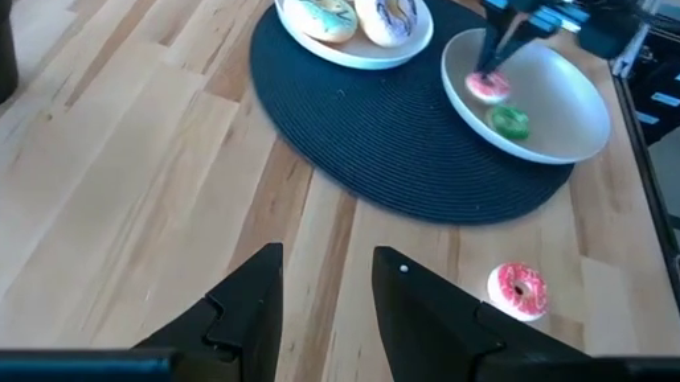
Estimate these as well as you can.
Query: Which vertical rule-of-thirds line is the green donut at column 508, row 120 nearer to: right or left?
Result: right
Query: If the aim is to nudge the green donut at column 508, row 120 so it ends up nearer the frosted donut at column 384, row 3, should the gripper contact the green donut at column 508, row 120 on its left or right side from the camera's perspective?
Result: right
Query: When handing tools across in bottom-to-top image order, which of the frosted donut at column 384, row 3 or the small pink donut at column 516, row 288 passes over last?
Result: the frosted donut
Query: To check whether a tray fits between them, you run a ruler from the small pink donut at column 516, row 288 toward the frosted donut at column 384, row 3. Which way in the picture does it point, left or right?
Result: left
